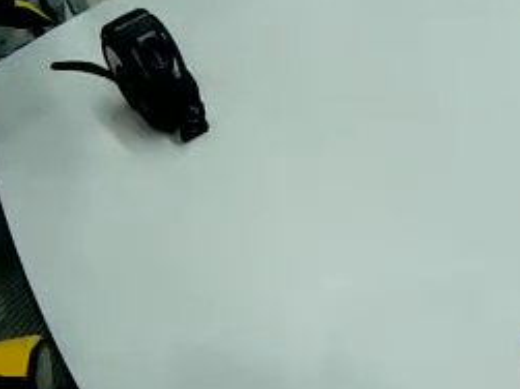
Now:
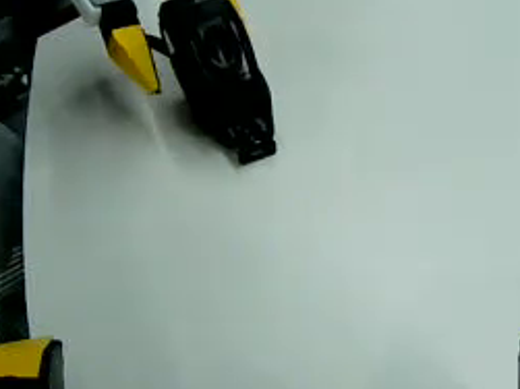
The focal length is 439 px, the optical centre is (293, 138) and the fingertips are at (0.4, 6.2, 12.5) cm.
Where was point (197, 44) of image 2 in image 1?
[138, 51]
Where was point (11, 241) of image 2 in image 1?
out of view
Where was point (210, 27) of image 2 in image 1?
[146, 39]
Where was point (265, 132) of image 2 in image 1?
[198, 115]
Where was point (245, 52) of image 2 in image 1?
[175, 56]
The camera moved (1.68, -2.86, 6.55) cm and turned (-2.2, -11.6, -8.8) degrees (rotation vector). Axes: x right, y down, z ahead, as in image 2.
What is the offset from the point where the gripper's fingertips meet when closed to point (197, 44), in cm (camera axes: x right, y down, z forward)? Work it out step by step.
Match in image 1: (138, 51)
Lens distortion: too large to triangulate
Estimated depth ~ 24.5 cm
Right of the camera ~ -5.5 cm
Down from the camera ~ -5.5 cm
From the fingertips = (right, down, depth) - fingertips = (-5.5, -5.5, 24.5) - (0.4, 6.2, 12.5) = (-5.9, -11.7, 12.0) cm
Would the fingertips close on that exact spot? no
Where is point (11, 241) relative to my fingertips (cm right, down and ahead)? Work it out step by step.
Match in image 1: out of view, so can't triangulate
Estimated depth ~ 26.1 cm
Right of the camera ~ -20.2 cm
Down from the camera ~ 7.3 cm
From the fingertips = (right, down, depth) - fingertips = (-20.2, 7.3, 26.1) - (0.4, 6.2, 12.5) = (-20.6, 1.1, 13.6) cm
Would the fingertips close on that exact spot? no
